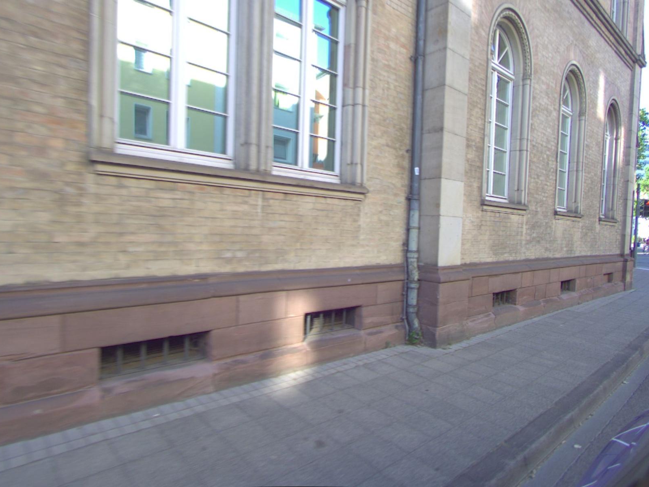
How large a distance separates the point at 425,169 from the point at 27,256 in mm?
4218

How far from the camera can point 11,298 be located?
7.73ft

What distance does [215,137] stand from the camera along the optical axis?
369 centimetres

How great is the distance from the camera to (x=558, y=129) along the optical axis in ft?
25.0

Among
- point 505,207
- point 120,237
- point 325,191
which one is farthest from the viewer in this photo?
point 505,207

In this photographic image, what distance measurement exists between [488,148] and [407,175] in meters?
1.53

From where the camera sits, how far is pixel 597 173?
9.29 meters

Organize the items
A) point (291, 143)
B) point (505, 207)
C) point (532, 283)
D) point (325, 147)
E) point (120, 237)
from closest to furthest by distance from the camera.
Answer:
point (120, 237) → point (291, 143) → point (325, 147) → point (505, 207) → point (532, 283)

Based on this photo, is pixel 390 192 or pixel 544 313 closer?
pixel 390 192

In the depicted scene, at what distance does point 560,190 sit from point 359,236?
6.31 m

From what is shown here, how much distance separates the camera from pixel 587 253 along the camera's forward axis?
910 cm

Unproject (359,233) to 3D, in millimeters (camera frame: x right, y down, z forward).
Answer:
(386, -110, 4519)

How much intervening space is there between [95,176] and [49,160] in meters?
0.28

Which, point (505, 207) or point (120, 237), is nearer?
point (120, 237)

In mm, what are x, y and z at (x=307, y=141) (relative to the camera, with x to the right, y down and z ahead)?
(-190, -1044, 4281)

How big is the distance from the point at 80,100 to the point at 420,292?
400 cm

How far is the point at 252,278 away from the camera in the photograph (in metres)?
3.56

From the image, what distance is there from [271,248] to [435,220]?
2263 mm

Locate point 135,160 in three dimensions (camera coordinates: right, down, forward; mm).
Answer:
(-1353, -572, 2803)

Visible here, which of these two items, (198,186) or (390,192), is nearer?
(198,186)

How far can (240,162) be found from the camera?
359 centimetres

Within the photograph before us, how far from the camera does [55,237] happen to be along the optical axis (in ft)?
8.29

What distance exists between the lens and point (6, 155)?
2345 millimetres
